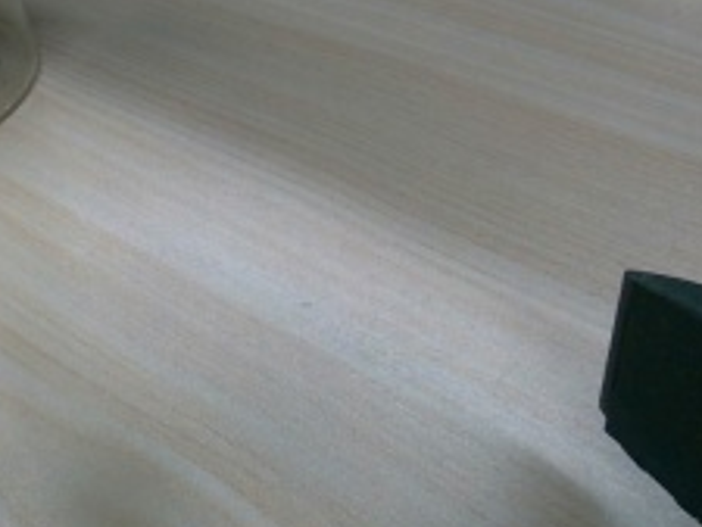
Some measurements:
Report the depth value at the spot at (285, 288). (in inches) From the lens, the spot at (285, 288) is about 5.2 inches away.
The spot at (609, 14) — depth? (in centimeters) The spot at (609, 14) appears at a camera distance of 18.6 centimeters.
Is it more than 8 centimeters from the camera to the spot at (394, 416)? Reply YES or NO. YES
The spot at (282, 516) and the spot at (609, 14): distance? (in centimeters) As the crow flies, the spot at (282, 516) to the spot at (609, 14) is 15.2 centimeters.
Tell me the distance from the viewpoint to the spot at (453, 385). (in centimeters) Measured from the camera, the spot at (453, 385) is 12.1 centimeters away.
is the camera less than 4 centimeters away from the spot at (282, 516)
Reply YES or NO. NO
